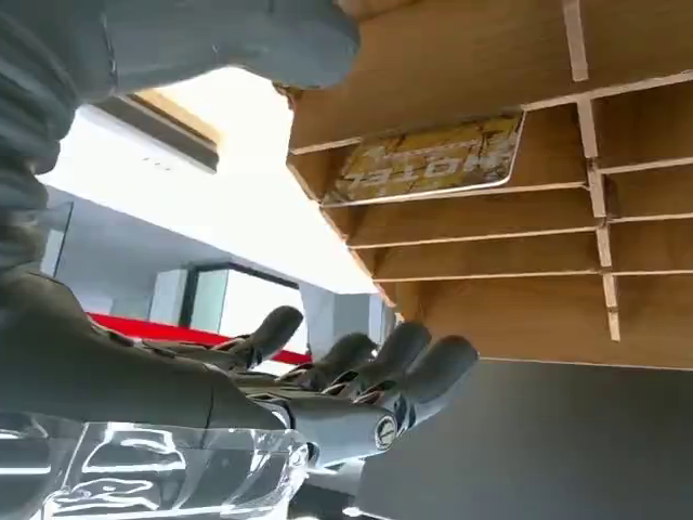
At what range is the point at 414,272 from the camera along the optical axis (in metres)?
0.212

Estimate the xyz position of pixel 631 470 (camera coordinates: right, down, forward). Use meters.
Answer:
(0.153, 0.113, 0.243)

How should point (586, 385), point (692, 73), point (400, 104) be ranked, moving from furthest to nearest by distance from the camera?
point (586, 385), point (400, 104), point (692, 73)

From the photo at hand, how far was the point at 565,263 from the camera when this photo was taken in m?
0.179

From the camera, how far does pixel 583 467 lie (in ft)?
0.835

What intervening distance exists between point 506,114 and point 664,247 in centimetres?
8.3

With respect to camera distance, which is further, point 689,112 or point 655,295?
point 655,295

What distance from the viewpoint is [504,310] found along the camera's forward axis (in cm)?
23.6

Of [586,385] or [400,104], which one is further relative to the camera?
[586,385]

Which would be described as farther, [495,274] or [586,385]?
[586,385]

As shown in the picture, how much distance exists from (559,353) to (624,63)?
0.140m

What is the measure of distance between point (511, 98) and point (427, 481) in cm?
25.0

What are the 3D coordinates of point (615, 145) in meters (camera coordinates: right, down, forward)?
(0.079, -0.034, 0.135)

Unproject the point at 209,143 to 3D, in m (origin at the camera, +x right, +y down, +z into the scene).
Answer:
(-0.097, -0.083, 0.335)

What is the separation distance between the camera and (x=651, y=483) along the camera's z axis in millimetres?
237

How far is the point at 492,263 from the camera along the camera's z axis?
0.638 ft

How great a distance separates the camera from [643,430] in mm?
249

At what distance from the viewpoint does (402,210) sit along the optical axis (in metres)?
0.197

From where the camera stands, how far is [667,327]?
0.197 metres

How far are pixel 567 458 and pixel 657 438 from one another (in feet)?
0.157

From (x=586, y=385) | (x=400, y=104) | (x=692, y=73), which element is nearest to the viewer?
(x=692, y=73)

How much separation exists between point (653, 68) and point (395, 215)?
105 mm

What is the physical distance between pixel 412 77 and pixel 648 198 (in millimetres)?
86
